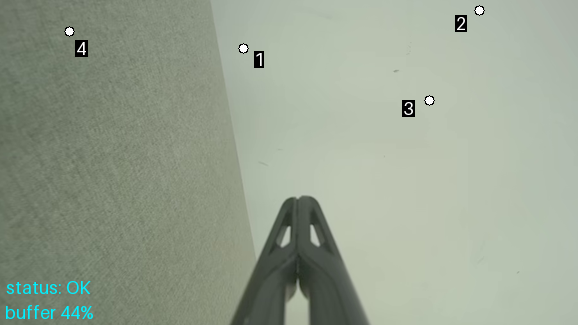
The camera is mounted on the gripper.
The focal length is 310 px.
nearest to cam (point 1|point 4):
point 4
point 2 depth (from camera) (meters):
0.465
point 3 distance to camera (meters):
0.519
